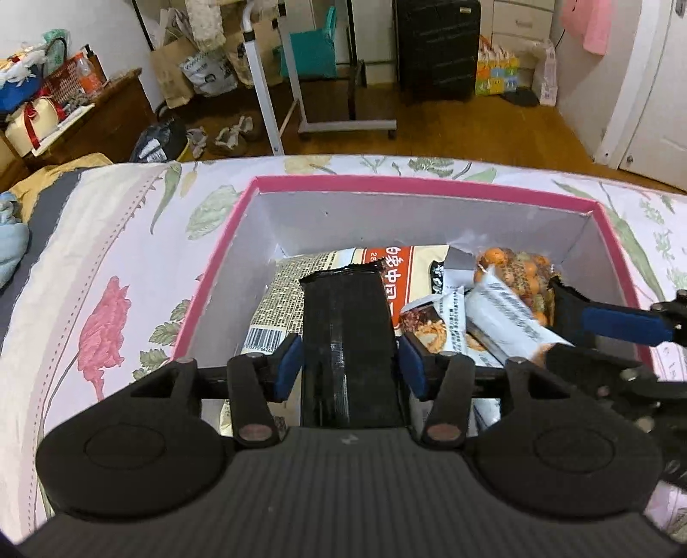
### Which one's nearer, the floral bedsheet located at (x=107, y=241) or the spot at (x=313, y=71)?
Closer: the floral bedsheet located at (x=107, y=241)

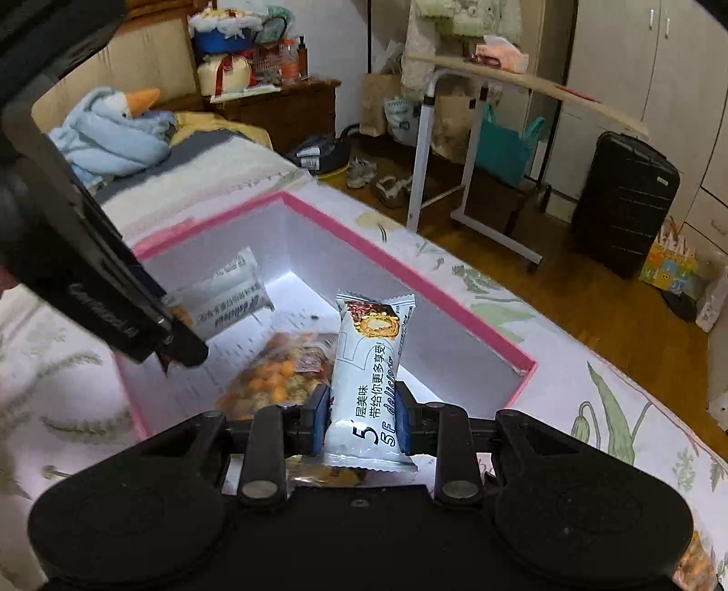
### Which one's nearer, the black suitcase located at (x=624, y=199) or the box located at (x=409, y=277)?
Closer: the box

